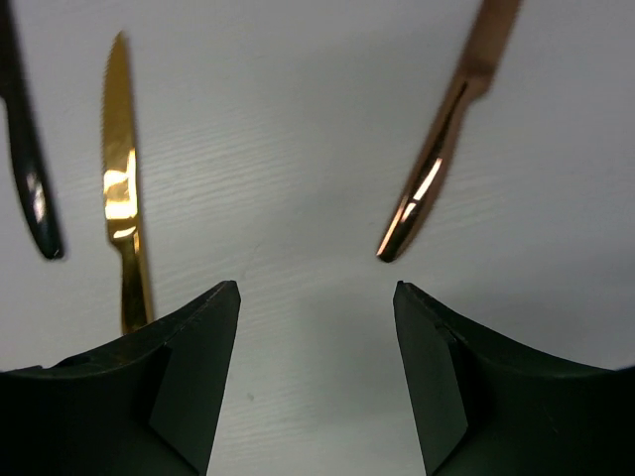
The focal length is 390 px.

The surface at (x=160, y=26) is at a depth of 21.4 centimetres.
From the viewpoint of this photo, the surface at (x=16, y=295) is 22.5 centimetres away.
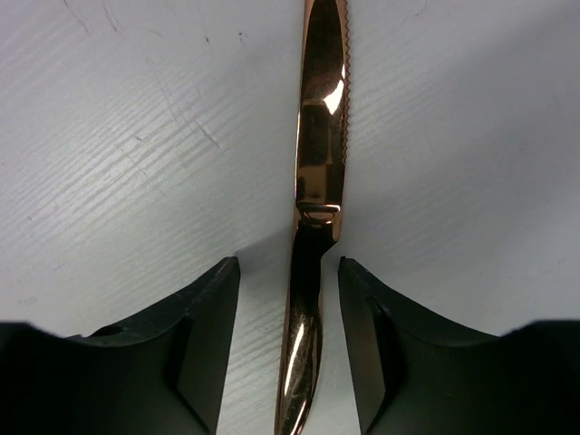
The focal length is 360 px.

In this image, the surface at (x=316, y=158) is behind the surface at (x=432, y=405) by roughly 8.1 centimetres.
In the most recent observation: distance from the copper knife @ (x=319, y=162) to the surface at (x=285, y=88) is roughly 3.1 centimetres
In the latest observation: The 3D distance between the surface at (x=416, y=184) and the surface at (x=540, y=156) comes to 4.9 centimetres.
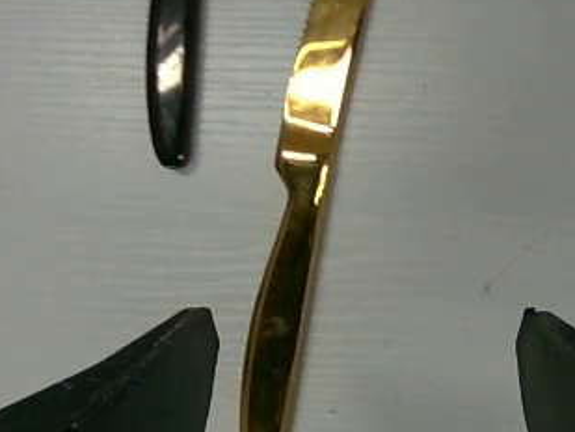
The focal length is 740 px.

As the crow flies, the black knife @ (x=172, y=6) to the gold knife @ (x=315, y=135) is 6.5 centimetres.
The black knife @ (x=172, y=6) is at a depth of 24.8 centimetres.
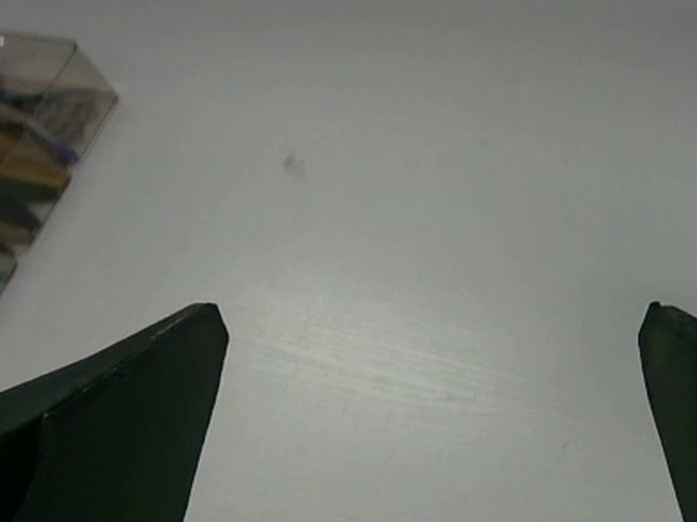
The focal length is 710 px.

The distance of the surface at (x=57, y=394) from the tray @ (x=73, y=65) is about 50.5 centimetres.
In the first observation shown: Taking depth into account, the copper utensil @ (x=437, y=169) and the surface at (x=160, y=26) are 17.0 centimetres apart.
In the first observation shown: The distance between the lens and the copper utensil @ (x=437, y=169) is 20.2 centimetres.
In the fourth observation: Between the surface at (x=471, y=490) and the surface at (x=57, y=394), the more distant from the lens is the surface at (x=471, y=490).
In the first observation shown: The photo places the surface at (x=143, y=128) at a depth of 21.6 centimetres.
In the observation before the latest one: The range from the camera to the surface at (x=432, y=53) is 22.8 centimetres.
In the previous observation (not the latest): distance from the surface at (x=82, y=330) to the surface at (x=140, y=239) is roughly 3.7 centimetres
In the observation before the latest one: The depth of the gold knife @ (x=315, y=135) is 23.6 centimetres.
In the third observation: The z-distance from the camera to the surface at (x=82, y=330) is 25.7 centimetres.
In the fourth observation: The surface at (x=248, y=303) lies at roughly 47.5 centimetres from the camera.
